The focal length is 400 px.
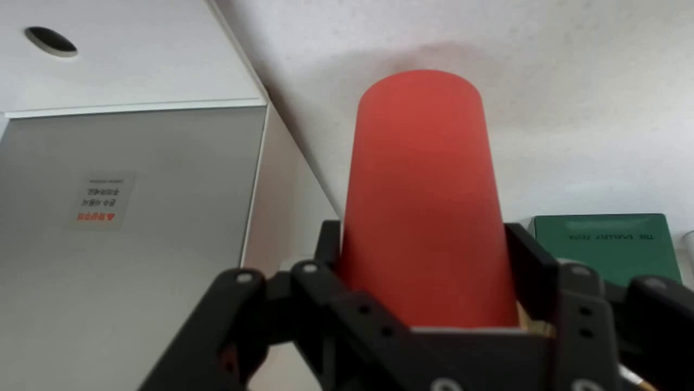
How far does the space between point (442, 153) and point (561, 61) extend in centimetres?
10.8

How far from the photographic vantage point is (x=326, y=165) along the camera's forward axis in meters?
0.337

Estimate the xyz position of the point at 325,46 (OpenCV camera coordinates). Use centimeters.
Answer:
(-1.2, -7.9, 20.9)

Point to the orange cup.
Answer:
(423, 185)

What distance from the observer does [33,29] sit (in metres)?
0.186

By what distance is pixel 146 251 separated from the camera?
20.4 centimetres

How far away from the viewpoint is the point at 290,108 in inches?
10.38

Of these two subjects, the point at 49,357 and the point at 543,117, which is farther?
the point at 543,117

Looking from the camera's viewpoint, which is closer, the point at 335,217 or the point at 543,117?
the point at 543,117

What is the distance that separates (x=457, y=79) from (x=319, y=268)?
11.1 centimetres

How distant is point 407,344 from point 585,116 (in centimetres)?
23.2

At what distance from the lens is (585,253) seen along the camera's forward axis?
38.8cm

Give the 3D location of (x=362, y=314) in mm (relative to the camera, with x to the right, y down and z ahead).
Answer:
(3, 27, 92)

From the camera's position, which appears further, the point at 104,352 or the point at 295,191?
the point at 295,191

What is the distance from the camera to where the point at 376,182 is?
0.502ft

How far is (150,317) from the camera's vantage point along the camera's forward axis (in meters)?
0.190

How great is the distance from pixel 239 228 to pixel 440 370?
146 mm

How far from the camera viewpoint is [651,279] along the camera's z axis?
0.378 ft
